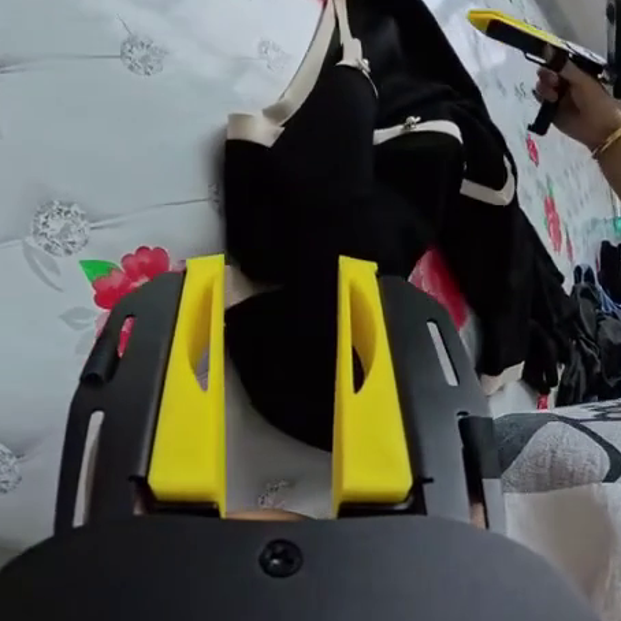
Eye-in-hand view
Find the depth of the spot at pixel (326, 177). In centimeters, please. ~23.4 cm
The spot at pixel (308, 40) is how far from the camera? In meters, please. ~0.289 m
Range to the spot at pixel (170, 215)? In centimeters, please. ~21.4 cm
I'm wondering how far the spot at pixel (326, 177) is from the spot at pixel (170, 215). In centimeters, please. ~10.0 cm
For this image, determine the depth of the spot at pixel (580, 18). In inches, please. ~41.6 in
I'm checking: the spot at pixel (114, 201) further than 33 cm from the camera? nope
